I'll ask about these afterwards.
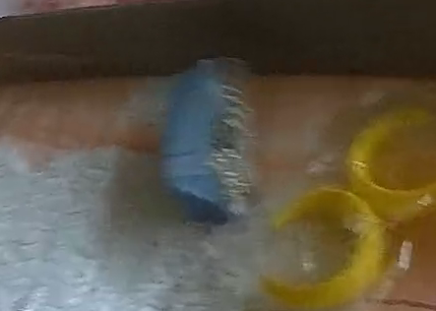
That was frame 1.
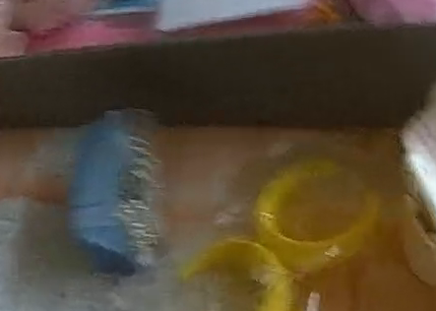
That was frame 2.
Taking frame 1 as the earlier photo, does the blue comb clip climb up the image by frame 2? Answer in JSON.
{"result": "no"}
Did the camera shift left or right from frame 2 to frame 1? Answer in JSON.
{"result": "left"}
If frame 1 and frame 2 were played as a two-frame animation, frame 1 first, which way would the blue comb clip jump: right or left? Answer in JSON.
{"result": "left"}
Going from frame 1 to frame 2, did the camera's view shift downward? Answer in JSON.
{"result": "no"}
